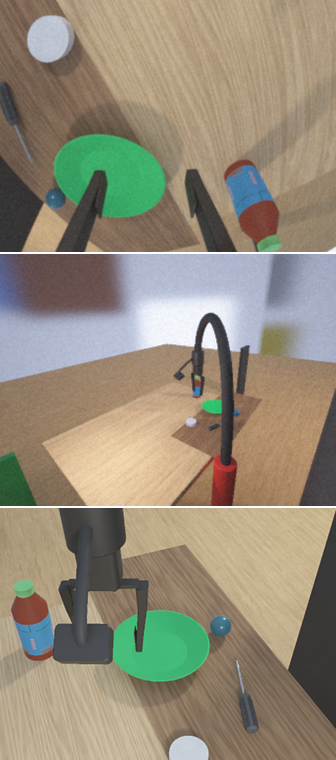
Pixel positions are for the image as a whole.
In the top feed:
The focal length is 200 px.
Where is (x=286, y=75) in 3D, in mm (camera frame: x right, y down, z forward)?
(167, -74, 236)

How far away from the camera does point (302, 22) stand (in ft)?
0.66

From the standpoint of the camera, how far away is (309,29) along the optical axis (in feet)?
0.67

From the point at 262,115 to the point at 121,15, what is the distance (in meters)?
0.23

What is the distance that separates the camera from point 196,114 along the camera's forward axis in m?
0.26

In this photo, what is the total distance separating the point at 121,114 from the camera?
25.0 cm

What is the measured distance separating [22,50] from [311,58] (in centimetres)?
40.1

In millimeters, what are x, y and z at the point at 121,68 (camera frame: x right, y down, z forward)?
(-54, -69, 224)

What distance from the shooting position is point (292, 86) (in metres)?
0.24

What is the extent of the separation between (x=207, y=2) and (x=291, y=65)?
0.464ft

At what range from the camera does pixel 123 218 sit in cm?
35.9

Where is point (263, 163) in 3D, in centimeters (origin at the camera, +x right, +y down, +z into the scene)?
(16.7, 6.2, 30.9)

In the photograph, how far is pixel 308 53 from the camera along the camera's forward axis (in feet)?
0.72

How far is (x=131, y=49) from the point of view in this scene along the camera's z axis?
0.21 metres

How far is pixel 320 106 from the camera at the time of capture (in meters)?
0.26

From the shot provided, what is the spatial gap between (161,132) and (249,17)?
0.19 m

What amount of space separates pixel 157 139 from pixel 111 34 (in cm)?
15.2
